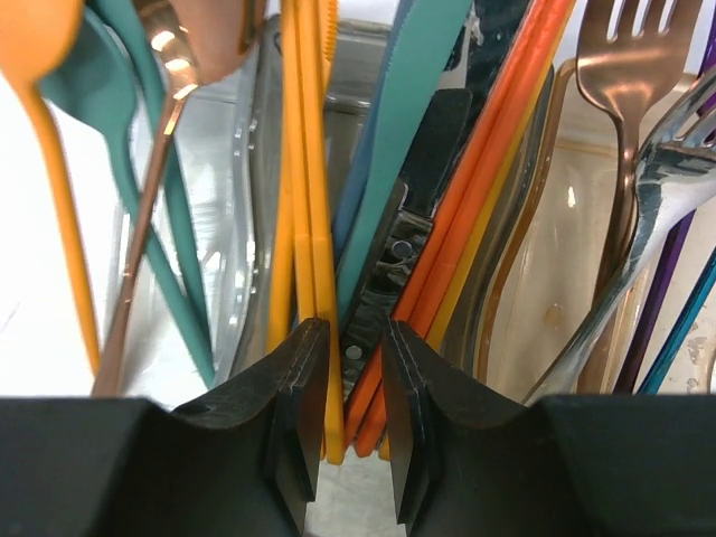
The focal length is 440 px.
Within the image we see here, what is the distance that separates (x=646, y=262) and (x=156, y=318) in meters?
0.19

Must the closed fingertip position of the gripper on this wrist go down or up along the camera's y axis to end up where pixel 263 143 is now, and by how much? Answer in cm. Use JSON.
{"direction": "up", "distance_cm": 5.4}

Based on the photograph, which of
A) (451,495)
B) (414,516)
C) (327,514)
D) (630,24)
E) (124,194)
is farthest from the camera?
(327,514)

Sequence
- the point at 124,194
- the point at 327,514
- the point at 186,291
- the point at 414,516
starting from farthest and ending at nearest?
the point at 327,514 → the point at 186,291 → the point at 124,194 → the point at 414,516

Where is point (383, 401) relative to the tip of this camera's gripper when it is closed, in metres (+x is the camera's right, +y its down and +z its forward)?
(0.013, 0.031, 0.013)

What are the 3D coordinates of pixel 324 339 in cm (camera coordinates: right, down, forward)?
(-0.9, 2.2, 13.3)

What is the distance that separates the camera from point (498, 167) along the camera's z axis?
12.5cm

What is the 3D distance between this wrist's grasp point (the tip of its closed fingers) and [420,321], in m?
0.03

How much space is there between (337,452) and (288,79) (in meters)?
0.13

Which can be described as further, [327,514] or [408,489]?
[327,514]

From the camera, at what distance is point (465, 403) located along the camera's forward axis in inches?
2.96

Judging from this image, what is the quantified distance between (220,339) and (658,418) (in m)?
0.18

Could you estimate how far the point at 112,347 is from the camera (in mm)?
176

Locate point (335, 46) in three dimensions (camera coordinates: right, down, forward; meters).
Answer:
(-0.006, -0.060, 0.119)

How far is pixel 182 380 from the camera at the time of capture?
199 millimetres

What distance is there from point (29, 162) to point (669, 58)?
23.7cm

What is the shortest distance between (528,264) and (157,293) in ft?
0.54

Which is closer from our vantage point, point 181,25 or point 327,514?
point 181,25

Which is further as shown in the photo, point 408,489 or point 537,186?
point 537,186

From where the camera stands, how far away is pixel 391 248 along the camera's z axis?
0.455 feet

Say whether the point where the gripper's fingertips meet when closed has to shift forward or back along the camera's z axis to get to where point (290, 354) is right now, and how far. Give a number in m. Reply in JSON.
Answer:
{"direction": "back", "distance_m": 0.044}

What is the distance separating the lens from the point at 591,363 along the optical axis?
5.97 inches

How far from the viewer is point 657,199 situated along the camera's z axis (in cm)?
11.7

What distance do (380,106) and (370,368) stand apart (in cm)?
8.7

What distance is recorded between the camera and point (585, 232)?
18.4cm

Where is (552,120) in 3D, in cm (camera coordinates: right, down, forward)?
(5.3, -4.0, 11.8)

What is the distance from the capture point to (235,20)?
0.327 ft
